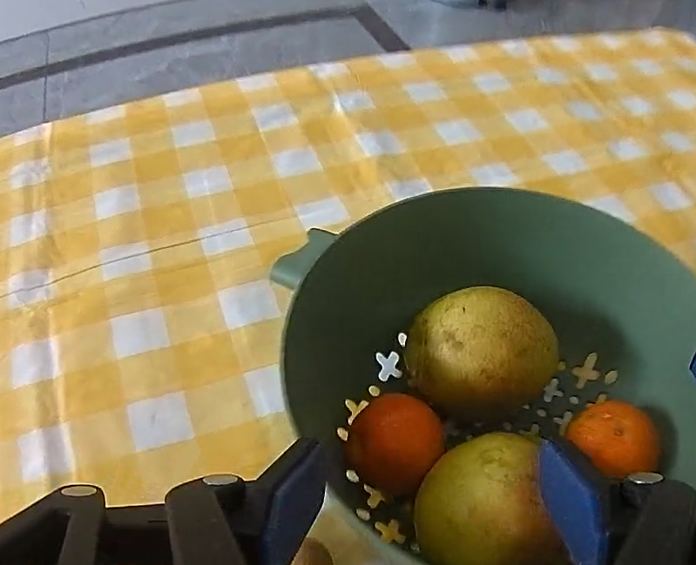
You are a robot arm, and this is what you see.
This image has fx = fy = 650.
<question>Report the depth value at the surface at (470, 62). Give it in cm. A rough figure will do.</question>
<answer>54 cm</answer>
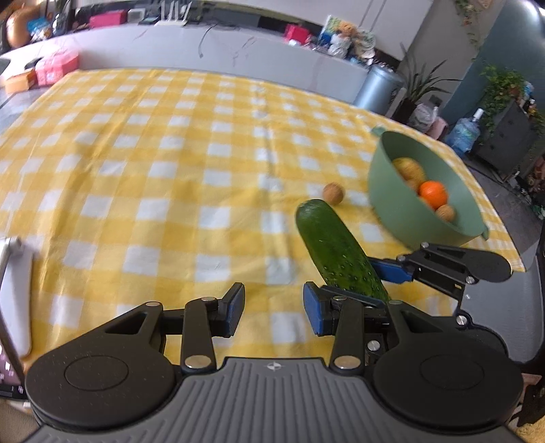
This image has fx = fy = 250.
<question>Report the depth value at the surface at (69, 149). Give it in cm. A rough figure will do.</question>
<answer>24 cm</answer>
